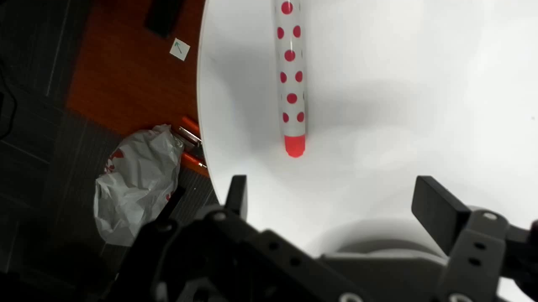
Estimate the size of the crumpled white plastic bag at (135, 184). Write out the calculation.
Physical size: about 36.9 cm
Endpoints: (99, 234), (172, 133)
Size in pixels = sqrt((172 - 99)^2 + (234 - 133)^2) = 125 px
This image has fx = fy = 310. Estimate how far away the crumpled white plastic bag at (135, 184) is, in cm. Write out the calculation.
Distance from the camera = focal length * physical size / size in pixels = 310 * 36.9 / 125 = 91.5 cm
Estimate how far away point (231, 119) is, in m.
0.242
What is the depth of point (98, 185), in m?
0.796
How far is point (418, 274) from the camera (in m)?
0.088
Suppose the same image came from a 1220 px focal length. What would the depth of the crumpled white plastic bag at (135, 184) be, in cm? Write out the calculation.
Distance from the camera = focal length * physical size / size in pixels = 1220 * 36.9 / 125 = 360.1 cm
